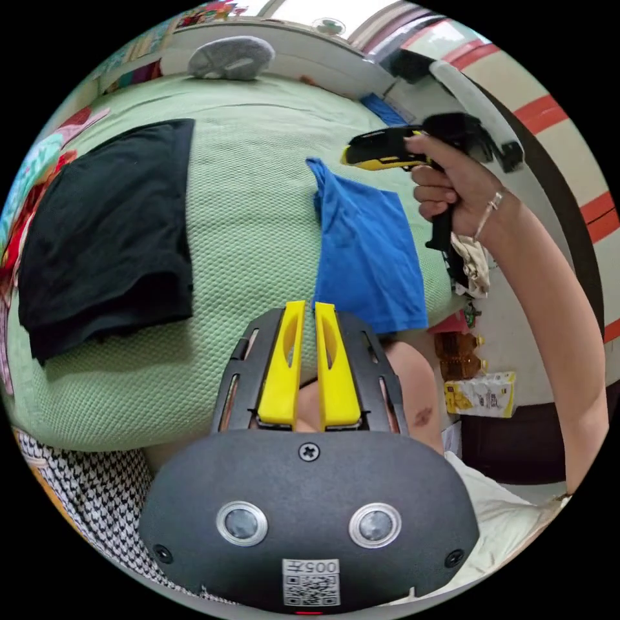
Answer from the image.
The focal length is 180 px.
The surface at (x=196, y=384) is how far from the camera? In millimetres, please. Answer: 201 mm
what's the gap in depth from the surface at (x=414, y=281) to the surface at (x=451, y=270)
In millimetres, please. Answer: 124 mm
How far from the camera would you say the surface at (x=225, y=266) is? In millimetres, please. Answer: 237 mm
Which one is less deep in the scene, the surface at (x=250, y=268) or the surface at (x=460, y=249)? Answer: the surface at (x=250, y=268)
